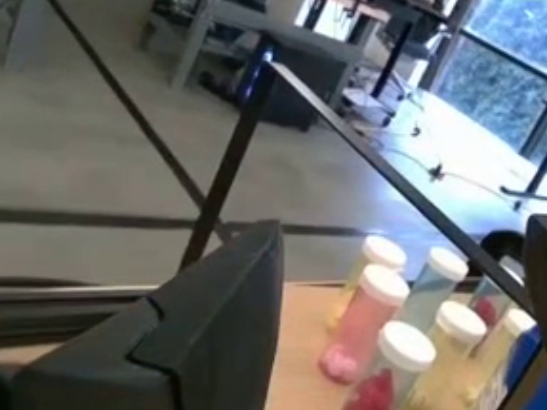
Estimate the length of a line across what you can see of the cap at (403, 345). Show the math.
Actual size: about 2.7 cm
Opposite edges: (379, 333), (434, 361)
Size in the image = sqrt((434 - 379)^2 + (361 - 333)^2) = 62 px
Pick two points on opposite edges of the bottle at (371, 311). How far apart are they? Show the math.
Actual size: about 6.5 cm
Opposite edges: (336, 382), (391, 271)
Size in the image = sqrt((391 - 336)^2 + (382 - 271)^2) = 124 px
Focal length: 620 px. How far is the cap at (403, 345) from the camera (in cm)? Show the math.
Distance = focal length * actual size / size in the image = 620 * 2.7 / 62 = 27.0 cm
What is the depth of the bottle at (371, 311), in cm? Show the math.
Distance = focal length * actual size / size in the image = 620 * 6.5 / 124 = 32.5 cm
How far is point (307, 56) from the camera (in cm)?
364.1
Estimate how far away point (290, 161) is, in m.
3.363
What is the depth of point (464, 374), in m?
0.390
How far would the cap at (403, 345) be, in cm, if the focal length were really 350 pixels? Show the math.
Distance = focal length * actual size / size in the image = 350 * 2.7 / 62 = 15.2 cm
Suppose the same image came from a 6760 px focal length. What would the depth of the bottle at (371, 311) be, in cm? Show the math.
Distance = focal length * actual size / size in the image = 6760 * 6.5 / 124 = 354.4 cm
